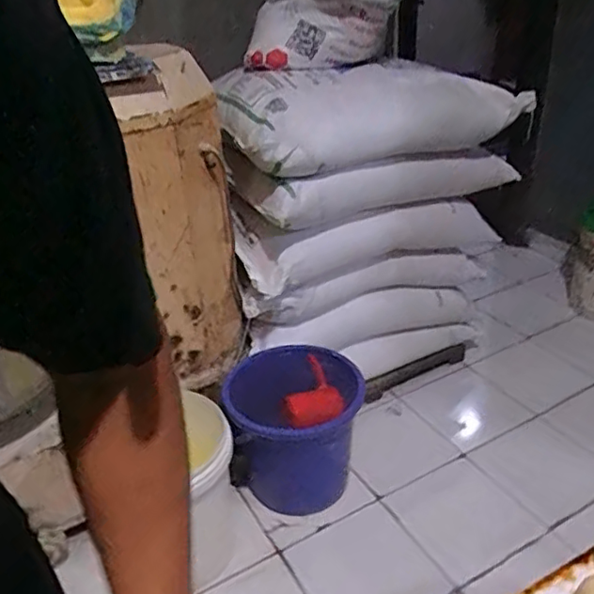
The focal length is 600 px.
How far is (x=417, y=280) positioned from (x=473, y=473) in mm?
583

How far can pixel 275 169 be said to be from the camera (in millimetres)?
1353

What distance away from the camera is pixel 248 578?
53.18 inches

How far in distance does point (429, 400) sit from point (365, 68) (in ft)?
3.444

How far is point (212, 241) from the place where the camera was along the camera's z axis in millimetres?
1435

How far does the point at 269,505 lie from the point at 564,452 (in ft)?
2.710

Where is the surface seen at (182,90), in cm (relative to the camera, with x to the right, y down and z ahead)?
(-25.4, -45.9, 132.8)

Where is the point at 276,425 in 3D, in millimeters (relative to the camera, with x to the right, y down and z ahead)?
(-47, 300, 1396)

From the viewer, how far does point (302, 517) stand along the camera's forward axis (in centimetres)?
151.4

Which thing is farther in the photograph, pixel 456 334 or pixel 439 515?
pixel 456 334

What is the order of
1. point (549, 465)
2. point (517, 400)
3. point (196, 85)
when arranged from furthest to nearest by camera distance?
point (517, 400) → point (549, 465) → point (196, 85)

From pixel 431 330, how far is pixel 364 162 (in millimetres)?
639

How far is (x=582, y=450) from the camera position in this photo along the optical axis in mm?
1646

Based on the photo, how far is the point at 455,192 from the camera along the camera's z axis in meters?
1.743

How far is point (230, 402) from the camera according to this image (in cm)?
144.4

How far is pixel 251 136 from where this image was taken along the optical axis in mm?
1392

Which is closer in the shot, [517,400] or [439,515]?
[439,515]

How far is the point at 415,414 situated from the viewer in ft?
5.999

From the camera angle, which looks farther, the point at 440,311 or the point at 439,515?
the point at 440,311

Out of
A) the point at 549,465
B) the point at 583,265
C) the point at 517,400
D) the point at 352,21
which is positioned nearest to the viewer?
the point at 352,21

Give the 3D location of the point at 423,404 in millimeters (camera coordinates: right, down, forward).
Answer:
(411, 350, 1940)

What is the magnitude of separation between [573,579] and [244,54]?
1.469 metres

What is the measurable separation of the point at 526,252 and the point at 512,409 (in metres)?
0.906
